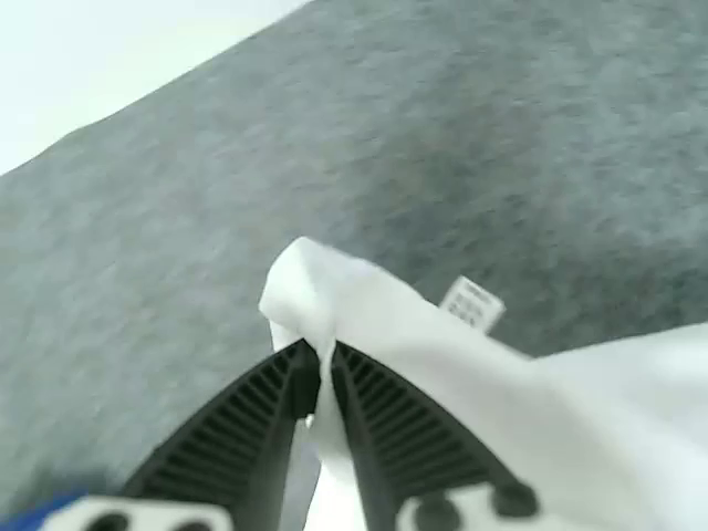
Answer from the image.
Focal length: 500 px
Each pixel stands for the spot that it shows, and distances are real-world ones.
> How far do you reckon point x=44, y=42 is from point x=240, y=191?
Roughly 5.3 inches
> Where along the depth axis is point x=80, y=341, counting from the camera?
Roughly 11.7 inches
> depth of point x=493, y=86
Roughly 10.6 inches
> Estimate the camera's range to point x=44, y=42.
Roughly 10.9 inches
